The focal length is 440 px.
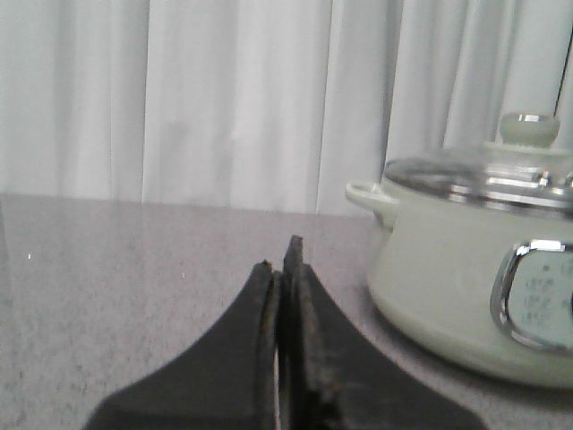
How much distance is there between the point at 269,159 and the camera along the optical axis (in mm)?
788

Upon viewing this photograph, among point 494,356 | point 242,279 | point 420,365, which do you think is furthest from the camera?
point 242,279

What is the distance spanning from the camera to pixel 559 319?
291 millimetres

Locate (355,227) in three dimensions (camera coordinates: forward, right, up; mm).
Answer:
(737, 115, -54)

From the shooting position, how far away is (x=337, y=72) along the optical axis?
74.2 cm

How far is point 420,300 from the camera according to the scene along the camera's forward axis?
0.346 metres

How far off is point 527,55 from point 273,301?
0.795m

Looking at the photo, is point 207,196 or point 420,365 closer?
point 420,365

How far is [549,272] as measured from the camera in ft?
0.945

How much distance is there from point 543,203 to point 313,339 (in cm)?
26.7

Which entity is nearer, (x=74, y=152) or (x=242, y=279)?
(x=242, y=279)

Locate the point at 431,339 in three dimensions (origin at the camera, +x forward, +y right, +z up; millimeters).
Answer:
(345, 112, -112)

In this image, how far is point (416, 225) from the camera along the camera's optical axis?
1.140 ft

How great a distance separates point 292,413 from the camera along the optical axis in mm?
82

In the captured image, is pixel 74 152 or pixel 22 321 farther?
pixel 74 152

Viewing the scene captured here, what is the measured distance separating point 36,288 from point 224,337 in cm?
42.9

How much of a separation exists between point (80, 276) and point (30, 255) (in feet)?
0.311

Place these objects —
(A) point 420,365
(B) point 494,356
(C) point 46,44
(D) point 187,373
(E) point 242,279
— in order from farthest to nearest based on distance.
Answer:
(C) point 46,44 → (E) point 242,279 → (A) point 420,365 → (B) point 494,356 → (D) point 187,373

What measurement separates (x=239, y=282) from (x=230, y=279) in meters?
0.015

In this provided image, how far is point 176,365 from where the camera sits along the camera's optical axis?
68 millimetres

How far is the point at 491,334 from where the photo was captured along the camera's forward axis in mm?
314

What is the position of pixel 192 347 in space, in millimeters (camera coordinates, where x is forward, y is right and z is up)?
(76, -16, -26)

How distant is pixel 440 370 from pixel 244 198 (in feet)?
1.704
